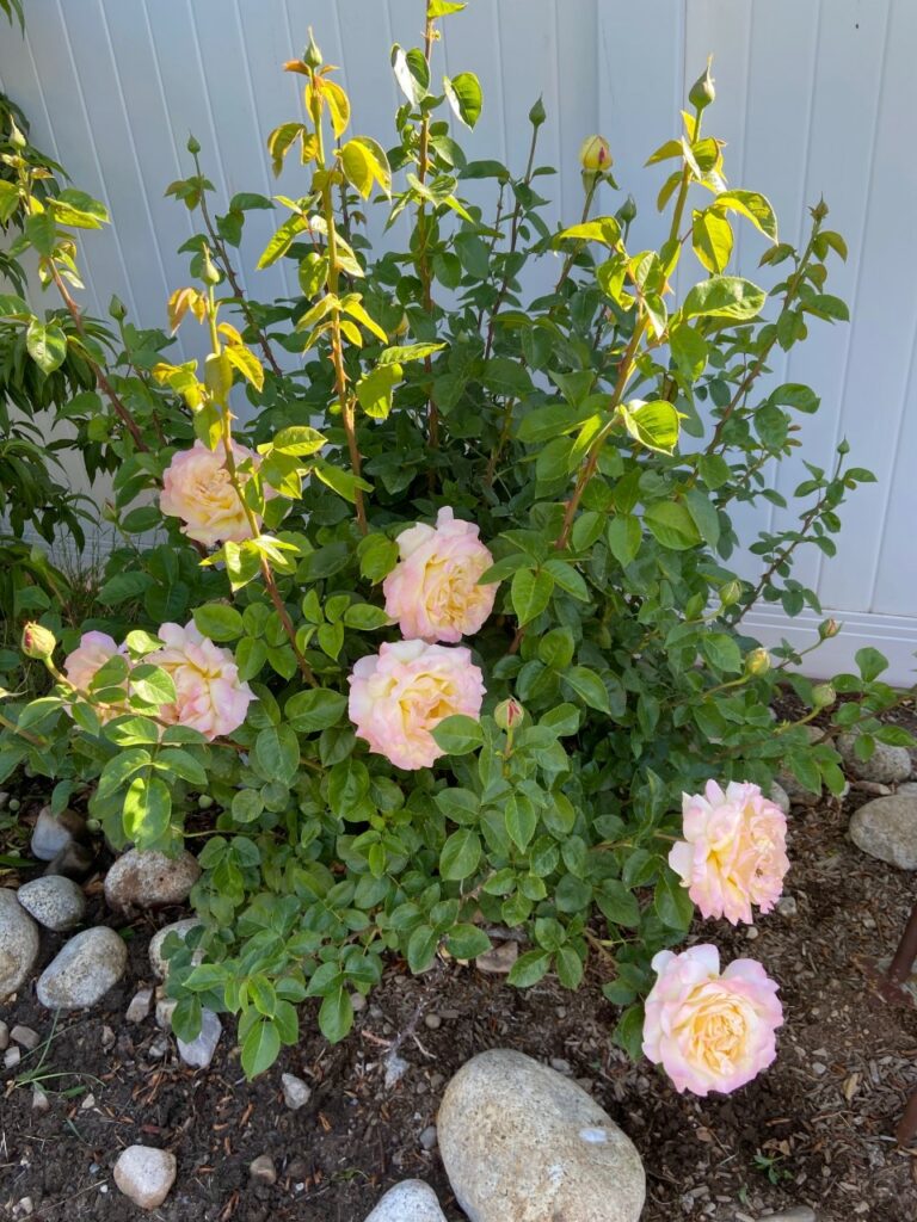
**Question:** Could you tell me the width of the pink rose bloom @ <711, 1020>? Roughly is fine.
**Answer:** Approx. 118 mm

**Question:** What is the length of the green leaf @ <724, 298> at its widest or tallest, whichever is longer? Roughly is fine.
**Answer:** Approx. 57 mm

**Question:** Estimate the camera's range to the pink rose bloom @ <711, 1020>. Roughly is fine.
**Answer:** Approx. 1223 mm

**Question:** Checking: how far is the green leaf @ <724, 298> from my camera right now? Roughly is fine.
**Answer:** Approx. 1023 mm

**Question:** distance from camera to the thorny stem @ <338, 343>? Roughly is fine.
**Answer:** Approx. 1137 mm

